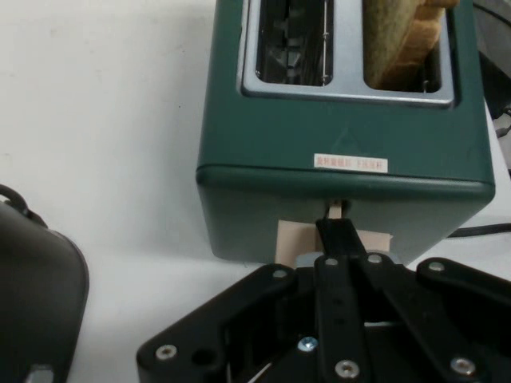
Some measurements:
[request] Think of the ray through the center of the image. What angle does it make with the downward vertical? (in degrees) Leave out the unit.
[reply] 21
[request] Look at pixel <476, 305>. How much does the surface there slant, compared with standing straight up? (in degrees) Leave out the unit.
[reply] 22
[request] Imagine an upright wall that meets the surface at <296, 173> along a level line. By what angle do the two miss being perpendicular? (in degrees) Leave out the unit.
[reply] 17
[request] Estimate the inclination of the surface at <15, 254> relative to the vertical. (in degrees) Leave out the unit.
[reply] 1
